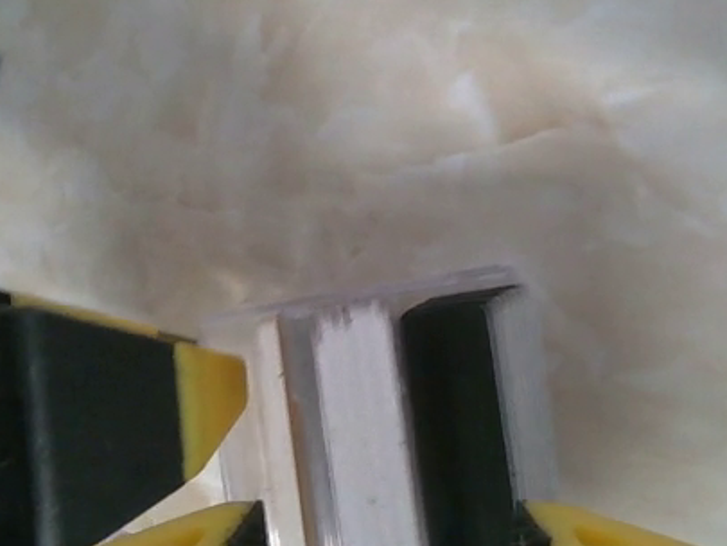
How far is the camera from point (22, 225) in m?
0.303

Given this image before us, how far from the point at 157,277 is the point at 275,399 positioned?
0.357 feet

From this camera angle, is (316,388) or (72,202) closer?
(316,388)

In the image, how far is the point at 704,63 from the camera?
0.636 feet

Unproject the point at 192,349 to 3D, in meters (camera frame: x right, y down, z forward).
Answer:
(-0.042, 0.019, 0.178)

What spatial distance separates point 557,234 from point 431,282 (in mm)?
43

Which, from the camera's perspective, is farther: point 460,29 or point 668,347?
point 460,29

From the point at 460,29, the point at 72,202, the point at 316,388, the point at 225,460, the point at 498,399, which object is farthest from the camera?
the point at 72,202

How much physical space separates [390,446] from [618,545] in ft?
0.292

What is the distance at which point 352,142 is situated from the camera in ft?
0.784

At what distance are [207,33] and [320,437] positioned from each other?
162 mm

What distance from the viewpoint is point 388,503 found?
0.522ft

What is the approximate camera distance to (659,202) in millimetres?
199

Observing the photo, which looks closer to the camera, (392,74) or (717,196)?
(717,196)

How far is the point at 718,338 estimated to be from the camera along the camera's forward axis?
193 mm

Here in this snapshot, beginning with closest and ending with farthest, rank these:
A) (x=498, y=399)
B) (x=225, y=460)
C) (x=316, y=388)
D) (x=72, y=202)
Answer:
(x=498, y=399) < (x=316, y=388) < (x=225, y=460) < (x=72, y=202)

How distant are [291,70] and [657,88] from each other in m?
0.122

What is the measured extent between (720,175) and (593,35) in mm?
55

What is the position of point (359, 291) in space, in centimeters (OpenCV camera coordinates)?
(-0.1, 0.6, 23.8)

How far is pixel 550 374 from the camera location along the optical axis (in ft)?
0.694

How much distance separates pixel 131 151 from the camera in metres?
0.278

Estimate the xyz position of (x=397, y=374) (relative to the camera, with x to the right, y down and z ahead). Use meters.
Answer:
(0.008, 0.023, 0.163)

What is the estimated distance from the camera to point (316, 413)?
18.0cm
